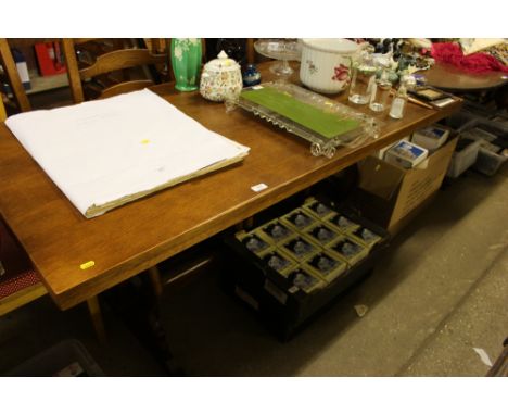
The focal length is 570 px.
Query: Could you estimate how far the glass tray at pixel [308, 126] is from the camera?
Result: 4.9 feet.
Query: So how far away from us is the brown cardboard box at pixel [399, 187] in this picture?
Result: 7.1 feet.
Query: Is the white printed paper or is the black storage crate at pixel [280, 286] the farther one from the camera?
Result: The black storage crate.
Query: Estimate depth: the spot at [446, 136].
Result: 7.9 feet.
Query: distance from camera to the spot at [478, 247]?
Result: 7.9 feet.
Query: depth of the spot at [103, 162]
Result: 4.3 feet.
Query: Compute the depth of the spot at [414, 152] in camera coordinates.
Result: 7.4 feet.
Query: distance from the glass tray at pixel [308, 126] to the white printed paper at pixel [121, 148]?
Result: 1.6 feet.
